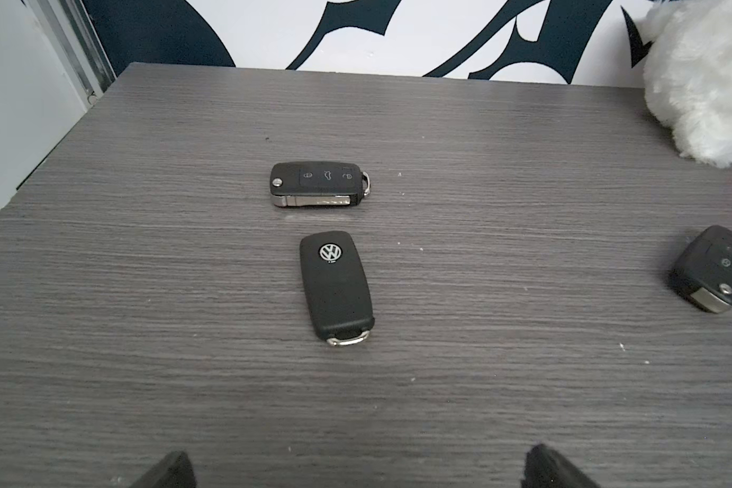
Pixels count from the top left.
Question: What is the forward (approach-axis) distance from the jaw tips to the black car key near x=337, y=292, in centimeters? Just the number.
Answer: 10.3

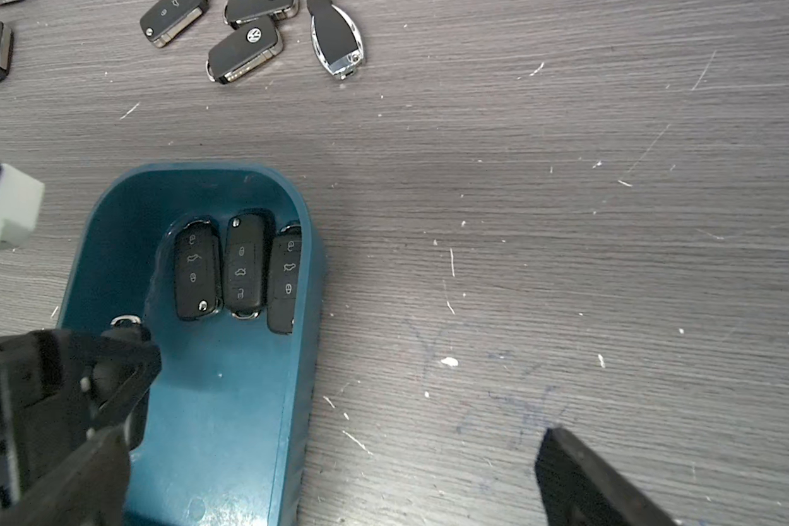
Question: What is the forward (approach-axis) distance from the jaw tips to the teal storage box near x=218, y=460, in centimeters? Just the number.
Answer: 11.9

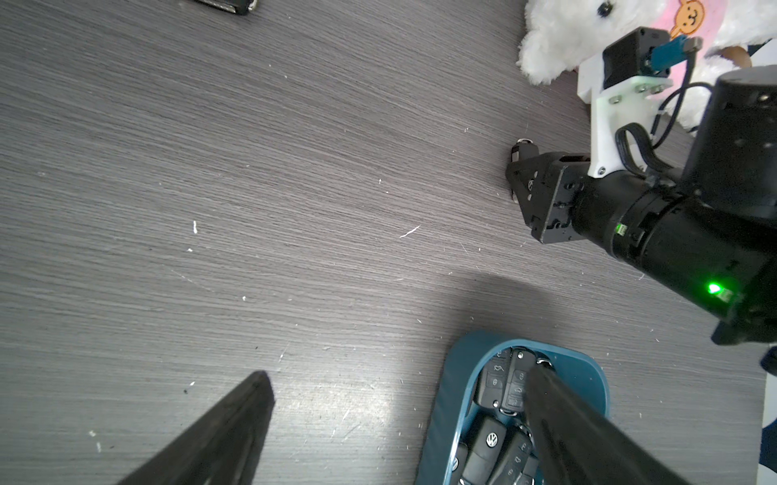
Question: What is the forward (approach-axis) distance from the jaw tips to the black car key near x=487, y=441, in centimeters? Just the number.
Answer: 9.2

